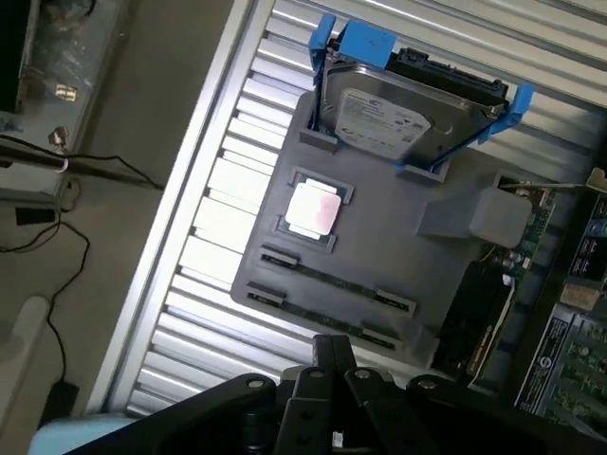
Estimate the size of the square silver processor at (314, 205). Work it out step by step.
True size ≈ 4.7 cm
Opposite edges: (304, 234), (322, 184)
Size in the image = sqrt((322 - 304)^2 + (234 - 184)^2) = 53 px
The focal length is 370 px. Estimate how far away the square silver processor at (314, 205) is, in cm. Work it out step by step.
Depth = focal length * true size / size in the image = 370 * 4.7 / 53 = 32.8 cm
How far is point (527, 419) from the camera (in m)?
0.084
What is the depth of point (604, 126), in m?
0.344
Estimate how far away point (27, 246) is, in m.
1.264
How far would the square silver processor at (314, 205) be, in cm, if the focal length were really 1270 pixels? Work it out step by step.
Depth = focal length * true size / size in the image = 1270 * 4.7 / 53 = 112.6 cm
